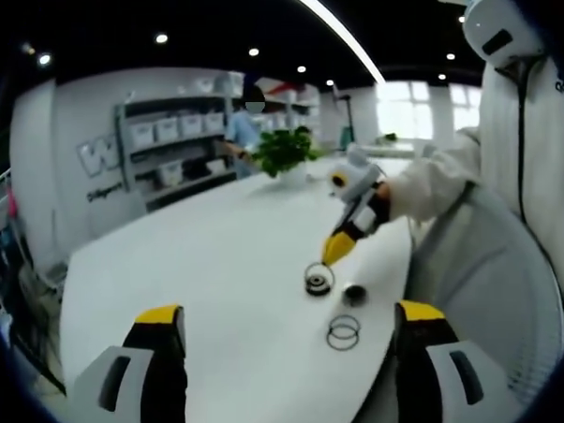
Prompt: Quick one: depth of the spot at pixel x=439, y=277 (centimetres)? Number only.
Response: 22.7

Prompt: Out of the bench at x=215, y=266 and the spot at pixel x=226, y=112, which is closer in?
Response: bench at x=215, y=266

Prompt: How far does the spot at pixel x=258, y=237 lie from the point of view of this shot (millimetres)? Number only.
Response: 553

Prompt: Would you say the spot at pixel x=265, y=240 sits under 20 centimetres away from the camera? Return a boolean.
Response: false

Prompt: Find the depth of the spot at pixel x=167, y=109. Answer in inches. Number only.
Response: 81.3

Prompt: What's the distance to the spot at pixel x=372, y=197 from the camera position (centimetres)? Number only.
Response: 26.9

